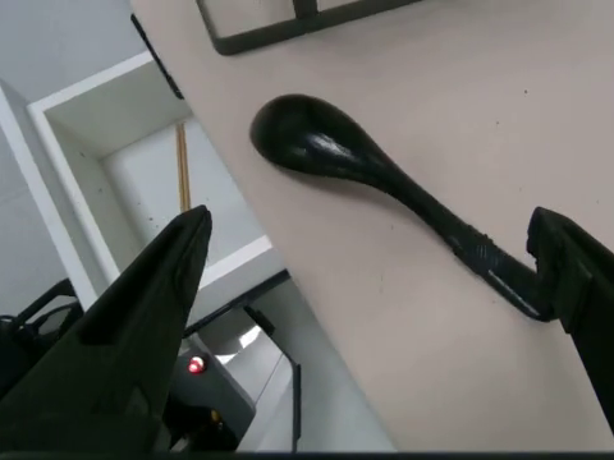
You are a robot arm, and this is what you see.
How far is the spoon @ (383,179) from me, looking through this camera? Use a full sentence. The distance between the camera and the spoon @ (383,179) comes out to 17.2 cm.
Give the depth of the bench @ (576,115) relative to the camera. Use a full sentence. The camera sees the bench @ (576,115) at a depth of 19.6 cm.
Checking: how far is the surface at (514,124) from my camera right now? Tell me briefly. The scene depth at the surface at (514,124) is 19.6 cm.
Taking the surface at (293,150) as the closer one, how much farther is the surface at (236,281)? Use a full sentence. The extra depth of the surface at (236,281) over the surface at (293,150) is 34.6 cm.
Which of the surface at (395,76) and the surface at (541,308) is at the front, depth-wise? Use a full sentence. Between the surface at (395,76) and the surface at (541,308), the one that comes first in depth is the surface at (541,308).
